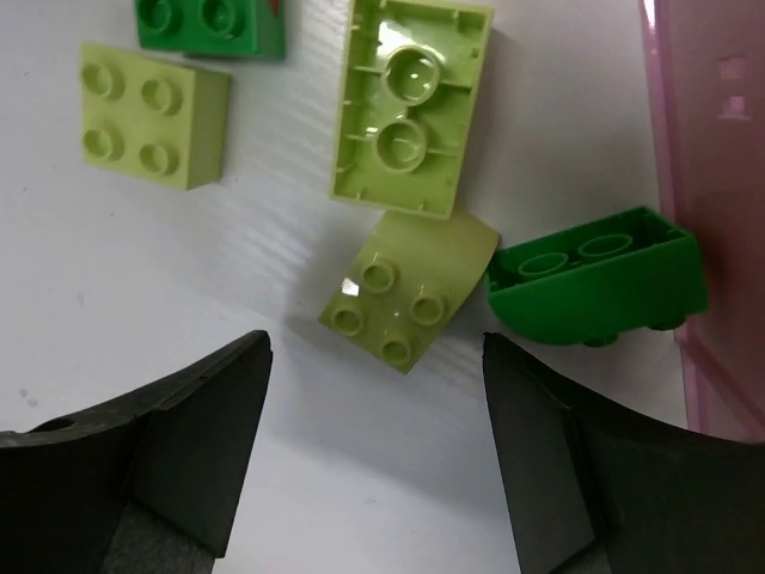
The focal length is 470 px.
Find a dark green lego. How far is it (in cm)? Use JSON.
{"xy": [593, 281], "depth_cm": 10.8}
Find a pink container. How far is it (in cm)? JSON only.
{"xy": [705, 44], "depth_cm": 8.9}
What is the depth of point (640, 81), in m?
0.119
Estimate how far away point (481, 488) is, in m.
0.174
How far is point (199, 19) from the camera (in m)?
0.111
